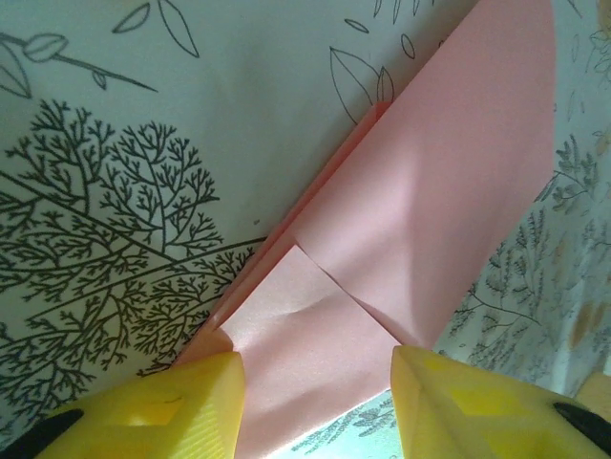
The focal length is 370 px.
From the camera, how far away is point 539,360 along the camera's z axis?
23.9cm

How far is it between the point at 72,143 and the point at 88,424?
0.046 m

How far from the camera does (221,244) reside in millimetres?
82

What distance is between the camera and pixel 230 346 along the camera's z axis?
0.090 meters

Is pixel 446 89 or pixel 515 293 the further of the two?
pixel 515 293

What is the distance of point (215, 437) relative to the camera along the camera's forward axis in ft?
0.235

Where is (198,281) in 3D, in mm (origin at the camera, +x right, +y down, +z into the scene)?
(-24, 11, 81)

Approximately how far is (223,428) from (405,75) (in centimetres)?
9.8

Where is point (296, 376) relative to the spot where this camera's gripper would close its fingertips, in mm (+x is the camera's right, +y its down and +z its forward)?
(-5, 7, 12)

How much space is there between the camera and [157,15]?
0.063 meters

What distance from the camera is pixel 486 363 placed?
0.188 metres

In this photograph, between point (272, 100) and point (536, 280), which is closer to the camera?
point (272, 100)

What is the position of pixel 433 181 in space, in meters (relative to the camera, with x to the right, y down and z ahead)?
(0.040, -0.016, 0.119)

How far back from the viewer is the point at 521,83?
0.448 feet

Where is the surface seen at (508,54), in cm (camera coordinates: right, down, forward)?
(6.9, -6.0, 12.7)

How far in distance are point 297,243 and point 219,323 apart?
0.027m

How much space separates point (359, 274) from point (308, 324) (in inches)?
0.82

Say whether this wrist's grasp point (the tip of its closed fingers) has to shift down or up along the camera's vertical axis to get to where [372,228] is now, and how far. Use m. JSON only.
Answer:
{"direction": "up", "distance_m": 0.035}

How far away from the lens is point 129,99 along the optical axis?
0.211ft

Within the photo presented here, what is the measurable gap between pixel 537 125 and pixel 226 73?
137mm

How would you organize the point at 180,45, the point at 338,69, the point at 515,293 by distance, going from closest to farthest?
the point at 180,45, the point at 338,69, the point at 515,293

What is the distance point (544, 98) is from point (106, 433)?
180 millimetres

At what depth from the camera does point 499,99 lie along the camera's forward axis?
0.130 metres

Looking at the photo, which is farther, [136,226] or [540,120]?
[540,120]

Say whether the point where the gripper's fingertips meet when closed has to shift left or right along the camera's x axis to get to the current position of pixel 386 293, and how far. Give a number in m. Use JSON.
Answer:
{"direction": "right", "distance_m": 0.023}

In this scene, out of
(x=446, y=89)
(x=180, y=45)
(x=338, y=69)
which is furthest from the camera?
(x=446, y=89)

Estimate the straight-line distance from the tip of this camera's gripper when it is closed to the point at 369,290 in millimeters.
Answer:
31
